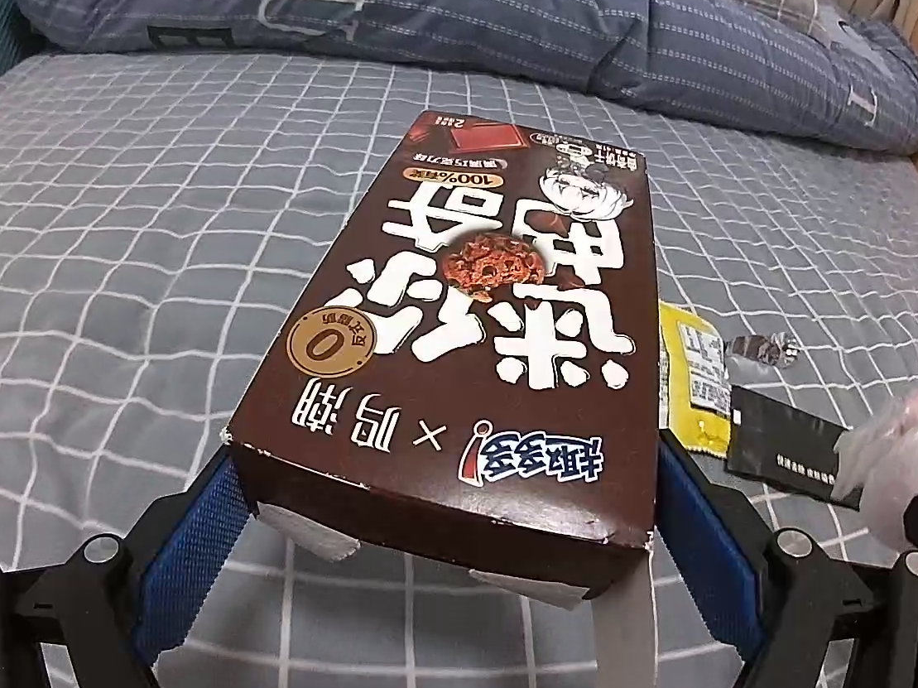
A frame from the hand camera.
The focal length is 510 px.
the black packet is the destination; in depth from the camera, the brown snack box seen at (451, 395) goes farther
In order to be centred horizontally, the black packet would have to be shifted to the left.
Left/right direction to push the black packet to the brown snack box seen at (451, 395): left.
